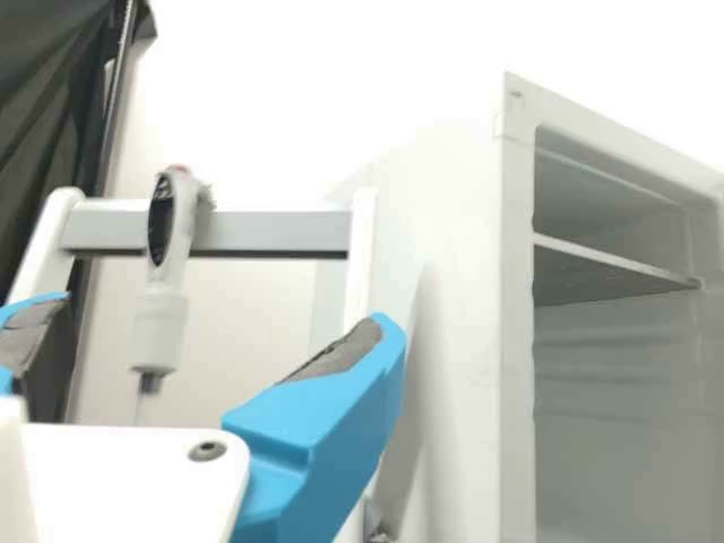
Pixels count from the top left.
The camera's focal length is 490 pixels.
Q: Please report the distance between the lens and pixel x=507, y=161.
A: It's roughly 15.3 inches from the lens.
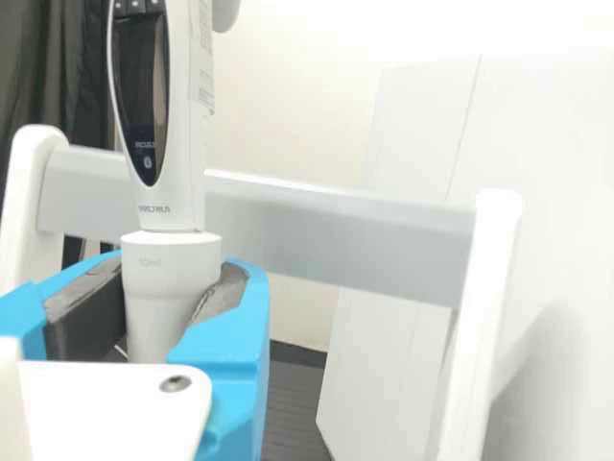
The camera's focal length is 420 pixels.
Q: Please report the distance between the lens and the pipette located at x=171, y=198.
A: It's roughly 4.3 inches from the lens.
